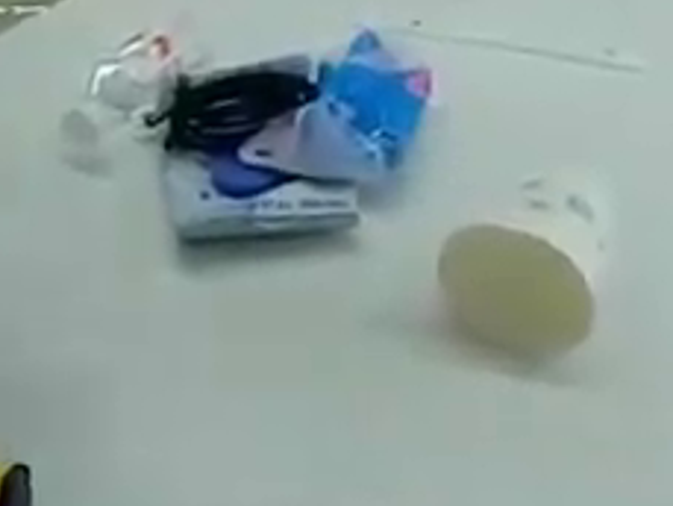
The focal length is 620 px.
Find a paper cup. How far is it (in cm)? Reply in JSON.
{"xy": [521, 272], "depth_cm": 26.5}
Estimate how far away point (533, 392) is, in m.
0.264
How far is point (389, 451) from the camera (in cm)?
24.3
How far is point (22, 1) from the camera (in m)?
3.385
